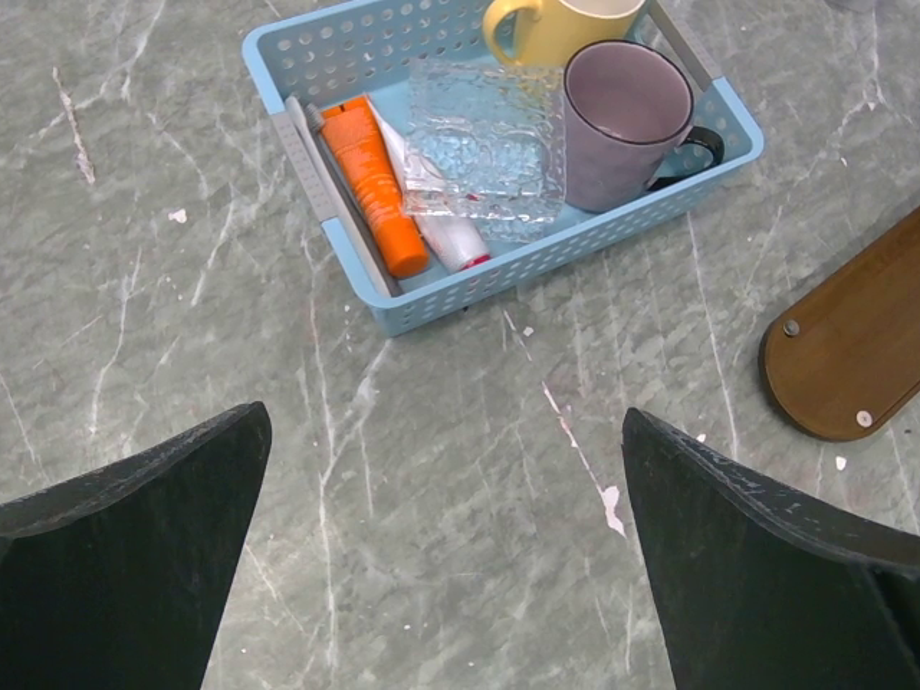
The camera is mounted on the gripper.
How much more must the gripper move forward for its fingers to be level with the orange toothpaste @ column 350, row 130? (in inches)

Looks like 12.6 inches.

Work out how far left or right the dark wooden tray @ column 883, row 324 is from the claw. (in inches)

That's 12.2 inches to the right.

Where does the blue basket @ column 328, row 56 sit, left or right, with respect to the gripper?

For the blue basket @ column 328, row 56, it's left.

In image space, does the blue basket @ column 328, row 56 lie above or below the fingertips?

The blue basket @ column 328, row 56 appears above the fingertips in the image.

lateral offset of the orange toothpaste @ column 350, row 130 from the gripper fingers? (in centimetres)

Roughly 8.2 centimetres to the left for the orange toothpaste @ column 350, row 130.

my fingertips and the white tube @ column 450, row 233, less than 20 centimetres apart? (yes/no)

No

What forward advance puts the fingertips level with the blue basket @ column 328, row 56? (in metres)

Around 0.352 metres to go.

